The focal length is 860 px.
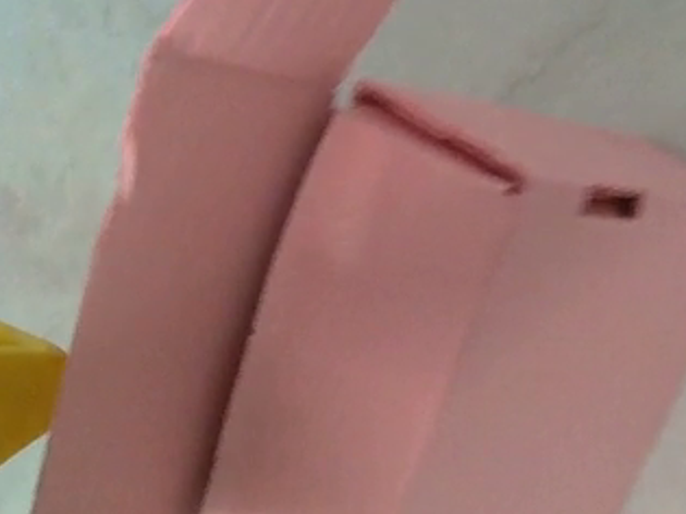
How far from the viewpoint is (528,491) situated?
6.77 inches

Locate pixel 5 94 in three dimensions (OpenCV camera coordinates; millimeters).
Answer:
(-198, -96, 531)

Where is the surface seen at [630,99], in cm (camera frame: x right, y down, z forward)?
(7.6, -4.2, 22.1)

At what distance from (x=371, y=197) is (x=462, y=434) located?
0.04 m

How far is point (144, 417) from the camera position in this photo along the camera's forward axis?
14.7cm

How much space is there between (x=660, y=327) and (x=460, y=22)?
127 mm

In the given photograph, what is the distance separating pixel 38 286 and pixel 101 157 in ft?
0.31

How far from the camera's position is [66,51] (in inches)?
18.53

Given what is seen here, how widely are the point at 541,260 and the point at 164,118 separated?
61mm

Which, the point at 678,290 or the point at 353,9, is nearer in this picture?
the point at 353,9

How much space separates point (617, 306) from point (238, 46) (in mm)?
86

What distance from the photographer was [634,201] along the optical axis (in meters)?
0.15

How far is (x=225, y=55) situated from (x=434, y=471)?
7.4 cm

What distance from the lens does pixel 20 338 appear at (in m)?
0.19

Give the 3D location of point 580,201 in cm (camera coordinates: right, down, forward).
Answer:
(3.8, -0.9, 13.4)

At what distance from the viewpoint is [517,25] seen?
0.25 m

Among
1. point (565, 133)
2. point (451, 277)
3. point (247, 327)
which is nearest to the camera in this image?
point (451, 277)

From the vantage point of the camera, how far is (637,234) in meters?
0.15

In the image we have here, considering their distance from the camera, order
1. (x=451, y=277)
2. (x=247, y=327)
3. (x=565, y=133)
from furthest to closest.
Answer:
(x=565, y=133), (x=247, y=327), (x=451, y=277)

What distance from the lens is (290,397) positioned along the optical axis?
0.489ft

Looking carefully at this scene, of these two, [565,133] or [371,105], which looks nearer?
[371,105]

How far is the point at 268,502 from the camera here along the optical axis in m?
0.16
